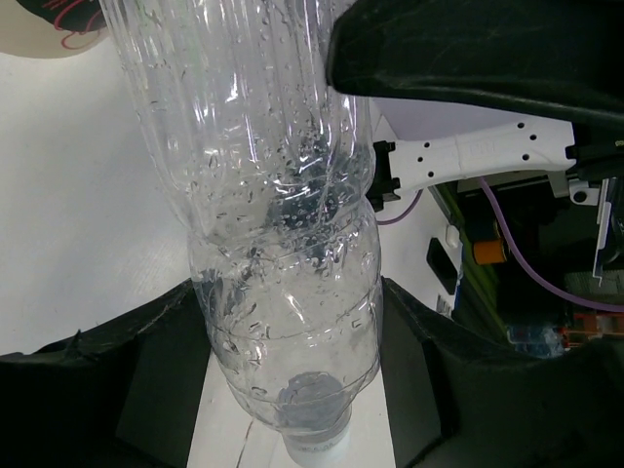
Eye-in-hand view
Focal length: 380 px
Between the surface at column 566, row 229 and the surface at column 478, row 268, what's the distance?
The distance is about 125.8 centimetres.

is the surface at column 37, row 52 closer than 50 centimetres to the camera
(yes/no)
Yes.

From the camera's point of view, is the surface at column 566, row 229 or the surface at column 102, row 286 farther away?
Looks like the surface at column 566, row 229.

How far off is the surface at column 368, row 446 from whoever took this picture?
About 61.2 centimetres from the camera.

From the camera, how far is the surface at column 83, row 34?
The surface at column 83, row 34 sits about 32.2 centimetres away.

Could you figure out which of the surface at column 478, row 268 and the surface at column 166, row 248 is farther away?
The surface at column 478, row 268, I'd say.

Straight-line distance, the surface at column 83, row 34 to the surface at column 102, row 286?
21.7 centimetres

